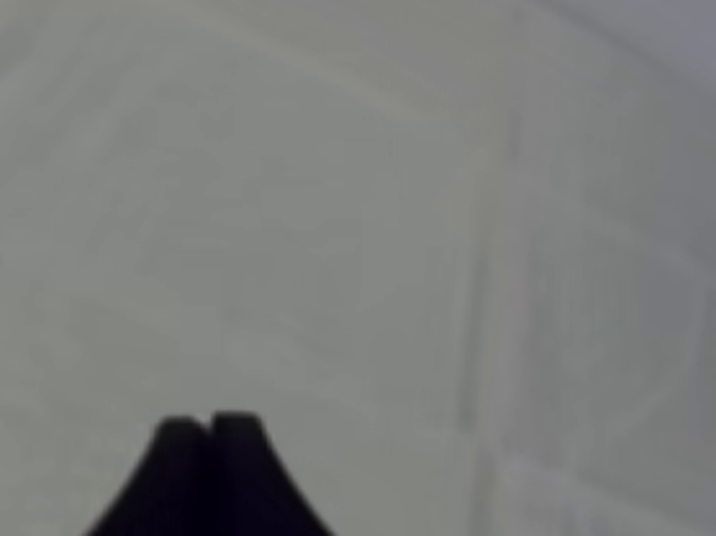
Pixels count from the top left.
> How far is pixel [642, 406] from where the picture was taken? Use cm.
About 40 cm.
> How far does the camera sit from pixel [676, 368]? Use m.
About 0.43 m.
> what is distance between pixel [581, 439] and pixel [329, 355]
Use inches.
About 4 in.
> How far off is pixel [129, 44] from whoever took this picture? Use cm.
About 44 cm.
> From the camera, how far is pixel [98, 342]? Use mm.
About 323 mm.
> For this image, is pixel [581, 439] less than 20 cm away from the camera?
No.
